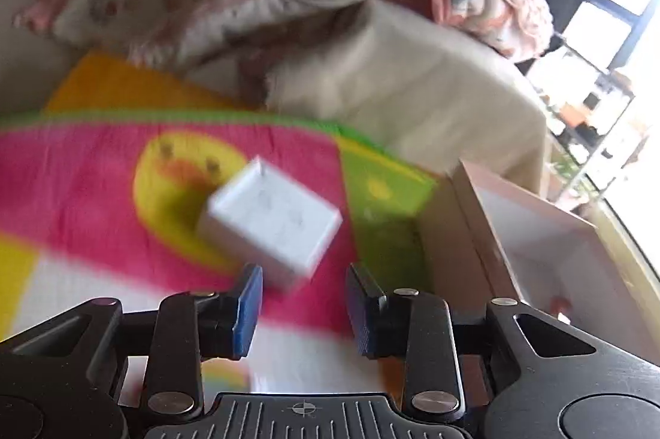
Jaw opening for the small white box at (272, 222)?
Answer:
0.073 m
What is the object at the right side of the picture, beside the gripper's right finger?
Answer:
An open box
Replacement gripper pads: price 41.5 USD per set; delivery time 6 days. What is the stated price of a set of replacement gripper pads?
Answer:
41.5 USD
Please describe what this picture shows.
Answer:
A black two-fingered gripper is positioned above a brightly coloured patterned surface on which a small white box rests, with an open box to the right and pale fabric behind.
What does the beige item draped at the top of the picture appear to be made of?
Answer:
It appears to be made of fabric.
